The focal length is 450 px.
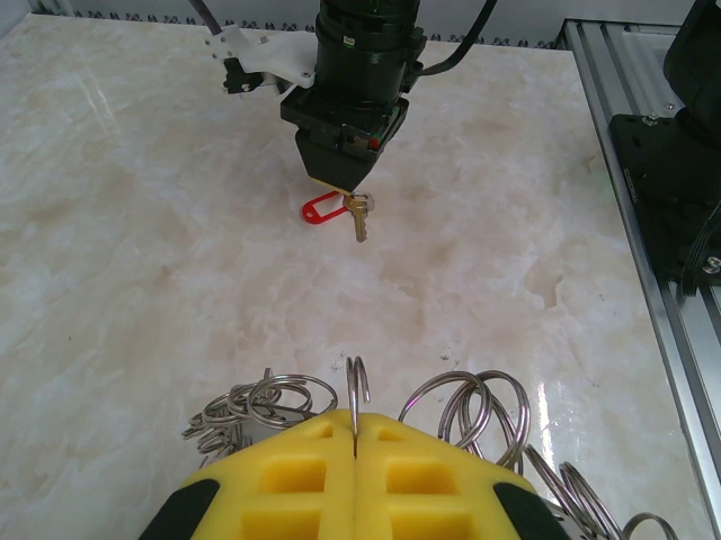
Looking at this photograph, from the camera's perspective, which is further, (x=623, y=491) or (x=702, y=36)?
(x=702, y=36)

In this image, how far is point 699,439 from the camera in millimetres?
264

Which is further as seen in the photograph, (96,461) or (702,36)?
(702,36)

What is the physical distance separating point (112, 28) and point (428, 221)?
0.504 m

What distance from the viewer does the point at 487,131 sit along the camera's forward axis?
43.8 centimetres

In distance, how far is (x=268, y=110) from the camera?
0.459 m

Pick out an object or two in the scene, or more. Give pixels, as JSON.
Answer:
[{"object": "keyring", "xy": [358, 383]}]

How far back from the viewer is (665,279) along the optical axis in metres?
0.332

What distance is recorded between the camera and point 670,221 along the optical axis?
354 mm

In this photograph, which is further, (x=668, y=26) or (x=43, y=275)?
(x=668, y=26)

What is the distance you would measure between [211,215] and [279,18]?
0.389m

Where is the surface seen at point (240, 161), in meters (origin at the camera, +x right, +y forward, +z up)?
(-0.105, 0.412, 0.105)

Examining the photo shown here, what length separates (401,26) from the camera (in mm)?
238

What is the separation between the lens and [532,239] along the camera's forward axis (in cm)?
35.6

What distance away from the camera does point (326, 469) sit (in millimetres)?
70

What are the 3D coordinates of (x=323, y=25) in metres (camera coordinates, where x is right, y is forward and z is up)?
(-0.016, 0.243, 0.138)

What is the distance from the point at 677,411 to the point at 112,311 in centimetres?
38.4

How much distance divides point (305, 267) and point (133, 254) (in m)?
0.138
